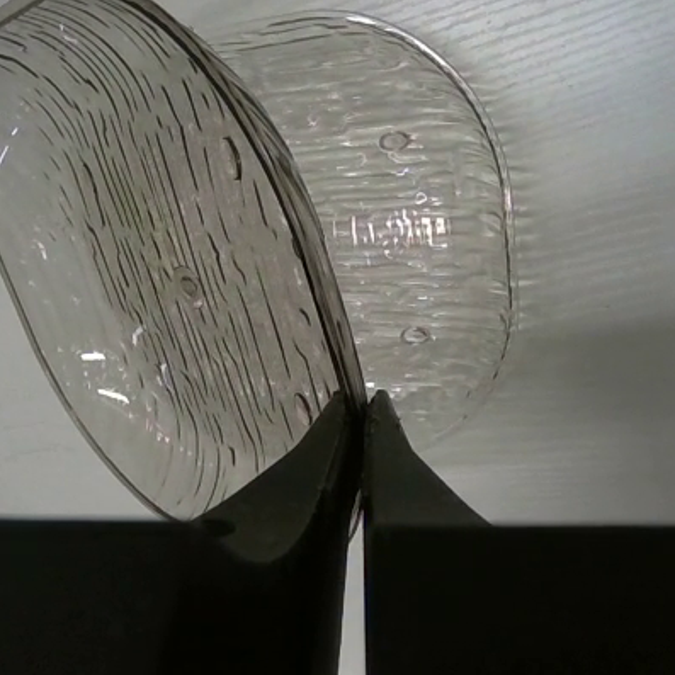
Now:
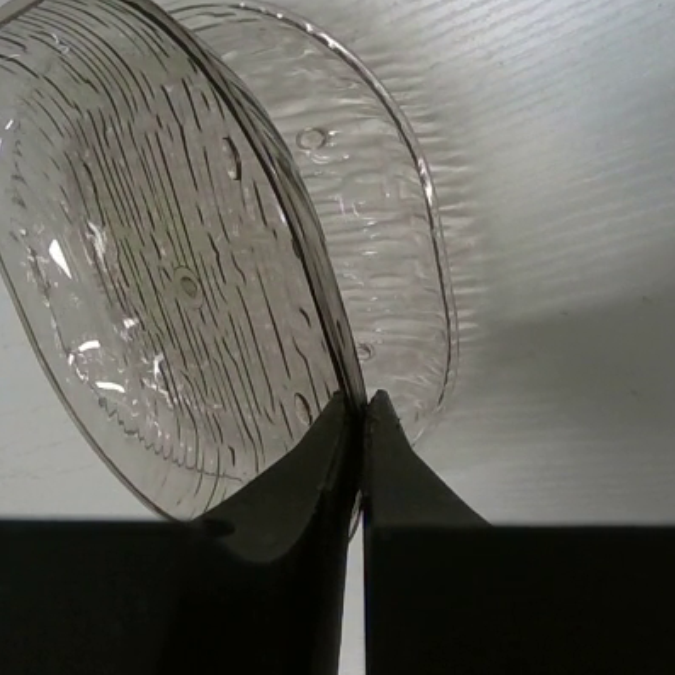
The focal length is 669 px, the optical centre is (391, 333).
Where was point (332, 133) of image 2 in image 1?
[413, 137]
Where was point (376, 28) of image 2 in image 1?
[463, 50]
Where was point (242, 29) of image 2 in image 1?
[347, 41]
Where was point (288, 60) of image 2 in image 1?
[383, 71]
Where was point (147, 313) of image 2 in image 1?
moved
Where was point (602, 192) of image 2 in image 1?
[649, 201]
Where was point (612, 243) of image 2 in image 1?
[655, 246]
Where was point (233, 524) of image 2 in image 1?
on the gripper
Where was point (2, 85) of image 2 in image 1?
moved
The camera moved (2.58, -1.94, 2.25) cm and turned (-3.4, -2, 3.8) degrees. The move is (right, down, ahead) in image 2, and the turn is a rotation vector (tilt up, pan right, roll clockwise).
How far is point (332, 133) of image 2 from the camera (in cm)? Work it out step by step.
Same point in image 1: (413, 137)
Lens distortion: small
Without the rotation = (413, 137) rotated by (3.4, 2, -3.8) degrees = (422, 91)
Parallax in x = 422 - 332 = 90 px
Pixels from centre = 422 - 391 = 31 px
Depth = (focal length * move right - pixels from centre * move ahead) / parallax = (669 * 2.58 - 31 * 2.25) / 90 = (1726.02 - 69.75) / 90 = 1656.27 / 90 = 18.4 cm
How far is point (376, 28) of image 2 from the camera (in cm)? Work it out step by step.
Same point in image 1: (463, 50)
Lens distortion: small
Without the rotation = (463, 50) rotated by (3.4, 2, -3.8) degrees = (468, -4)
Parallax in x = 468 - 376 = 92 px
Pixels from centre = 468 - 391 = 77 px
Depth = (focal length * move right - pixels from centre * move ahead) / parallax = (669 * 2.58 - 77 * 2.25) / 92 = (1726.02 - 173.25) / 92 = 1552.77 / 92 = 16.9 cm
